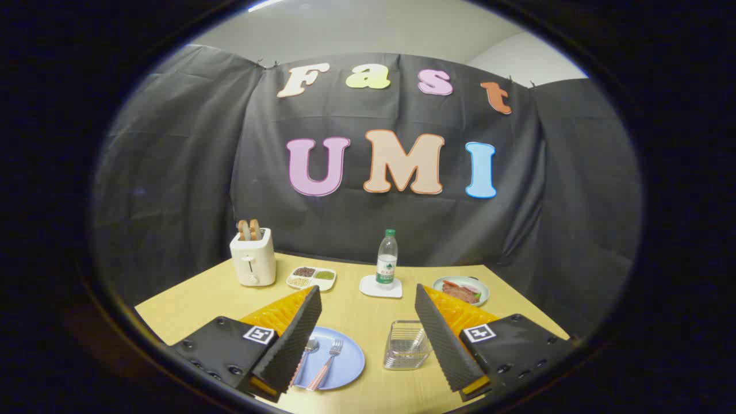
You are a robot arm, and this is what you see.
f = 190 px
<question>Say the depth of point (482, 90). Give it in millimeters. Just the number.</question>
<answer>672</answer>
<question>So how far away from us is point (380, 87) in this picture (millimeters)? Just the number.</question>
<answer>705</answer>
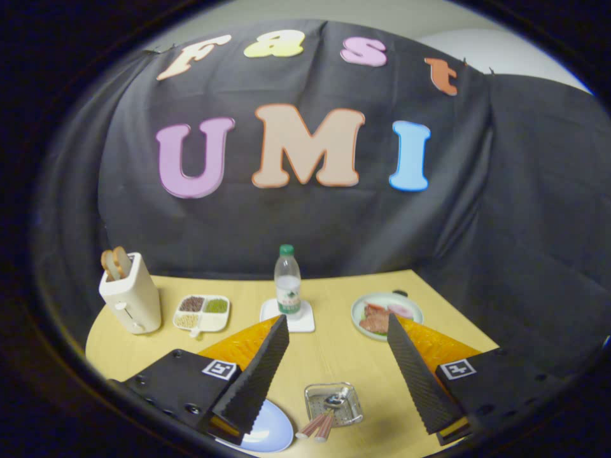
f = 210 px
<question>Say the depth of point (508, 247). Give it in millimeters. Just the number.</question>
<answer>546</answer>
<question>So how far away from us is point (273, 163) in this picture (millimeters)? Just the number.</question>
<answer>615</answer>
